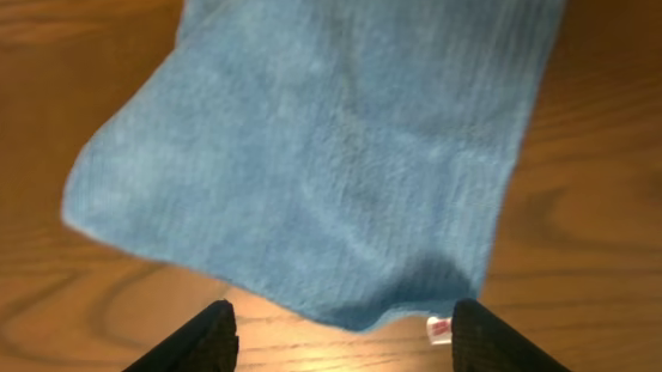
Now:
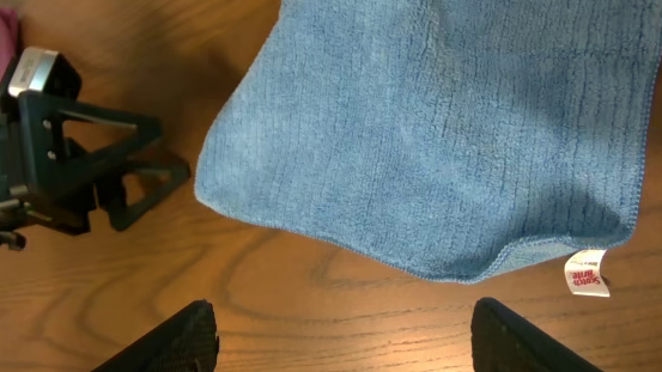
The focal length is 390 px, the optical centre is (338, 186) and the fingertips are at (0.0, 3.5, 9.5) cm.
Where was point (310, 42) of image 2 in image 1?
[214, 80]
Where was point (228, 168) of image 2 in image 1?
[107, 193]
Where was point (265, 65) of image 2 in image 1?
[159, 93]
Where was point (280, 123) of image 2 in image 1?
[174, 156]
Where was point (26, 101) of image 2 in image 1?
out of view
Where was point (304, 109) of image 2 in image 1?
[203, 146]
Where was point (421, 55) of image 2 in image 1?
[330, 122]
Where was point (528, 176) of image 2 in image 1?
[409, 242]
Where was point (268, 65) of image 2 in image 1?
[163, 94]
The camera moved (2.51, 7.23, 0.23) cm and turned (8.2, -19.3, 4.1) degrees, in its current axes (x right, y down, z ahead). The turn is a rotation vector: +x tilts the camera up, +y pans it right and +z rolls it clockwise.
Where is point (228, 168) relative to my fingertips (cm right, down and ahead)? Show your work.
In image 1: (107, 193)
Lens distortion: small
With the camera's turn undone = (107, 193) rotated by (-8.2, 19.3, -4.1) degrees = (261, 256)
Disparity in y = 256 - 168 = 88 px
Pixels from centre = 256 - 186 = 70 px
Depth = (focal length * move down - pixels from centre * move ahead) / disparity = (390 * 7.23 - 70 * 0.23) / 88 = (2819.7 - 16.1) / 88 = 2803.6 / 88 = 31.9 cm
Right of the camera = (x - centre x) * depth / focal length = (228 - 338) * 31.9 / 390 = -9.0 cm
Down from the camera = (y - centre y) * depth / focal length = (168 - 186) * 31.9 / 390 = -1.5 cm
From the fingertips = (right, down, depth) - fingertips = (-9.0, -1.5, 31.9) - (0.0, 3.5, 9.5) = (-9.0, -5.0, 22.4) cm
Is that point where the fingertips would close? no
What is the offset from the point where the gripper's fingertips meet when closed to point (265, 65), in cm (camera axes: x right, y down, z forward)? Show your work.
In image 1: (159, 93)
Lens distortion: small
With the camera's turn undone = (159, 93) rotated by (-8.2, 19.3, -4.1) degrees = (300, 164)
Disparity in y = 164 - 65 = 99 px
Pixels from centre = 164 - 186 = -22 px
Depth = (focal length * move down - pixels from centre * move ahead) / disparity = (390 * 7.23 - (-22) * 0.23) / 99 = (2819.7 - (-5.06)) / 99 = 2824.76 / 99 = 28.5 cm
Right of the camera = (x - centre x) * depth / focal length = (265 - 338) * 28.5 / 390 = -5.3 cm
Down from the camera = (y - centre y) * depth / focal length = (65 - 186) * 28.5 / 390 = -8.8 cm
From the fingertips = (right, down, depth) - fingertips = (-5.3, -8.8, 28.5) - (0.0, 3.5, 9.5) = (-5.3, -12.3, 19.0) cm
Is that point where the fingertips would close? no
